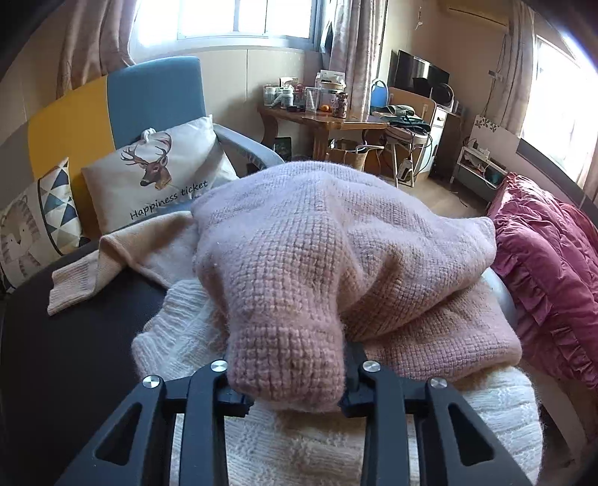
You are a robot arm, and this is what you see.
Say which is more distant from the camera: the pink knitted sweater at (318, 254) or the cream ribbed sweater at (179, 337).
cream ribbed sweater
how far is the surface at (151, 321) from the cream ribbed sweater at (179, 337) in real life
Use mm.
45
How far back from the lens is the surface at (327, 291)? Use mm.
85
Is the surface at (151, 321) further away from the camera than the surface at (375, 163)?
Nope.
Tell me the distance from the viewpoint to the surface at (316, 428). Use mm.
100
